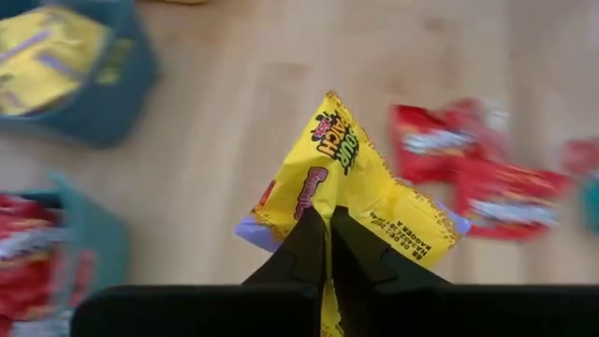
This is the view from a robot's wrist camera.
If this photo were mirrored horizontally, which would appear on the left, the red packet near (506,193) or the yellow packet near (333,173)?

The red packet.

Going sideways from the right border of the picture to the yellow packet near (333,173), would the path cross the red packet near (506,193)'s horizontal position?

Yes.

